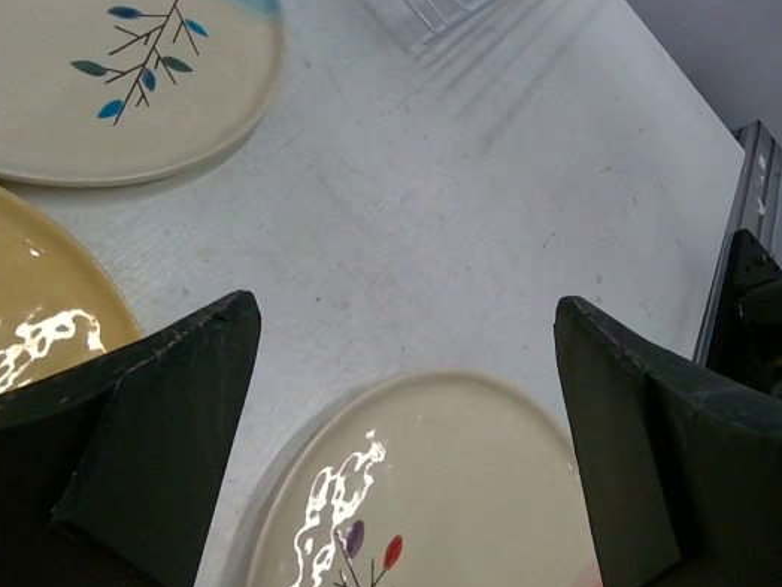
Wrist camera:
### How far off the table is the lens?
25.6 cm.

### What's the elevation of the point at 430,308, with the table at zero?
0.0 cm.

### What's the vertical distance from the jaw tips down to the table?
13.4 cm.

